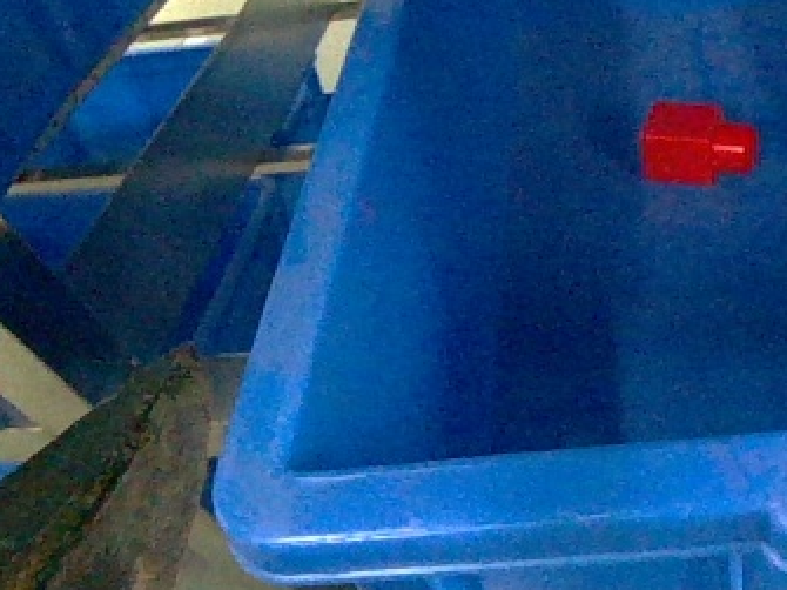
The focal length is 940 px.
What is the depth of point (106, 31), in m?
0.774
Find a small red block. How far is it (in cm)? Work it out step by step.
Position in the image: (698, 144)
Edges: (639, 141), (756, 149)
Apparent span = √((756 - 639)² + (149 - 141)²) = 117 px
Actual span ≈ 6.1 cm
Depth = focal length · actual span / apparent span = 940 · 6.1 / 117 = 49.0 cm
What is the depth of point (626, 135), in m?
0.554
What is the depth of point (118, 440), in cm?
8.1
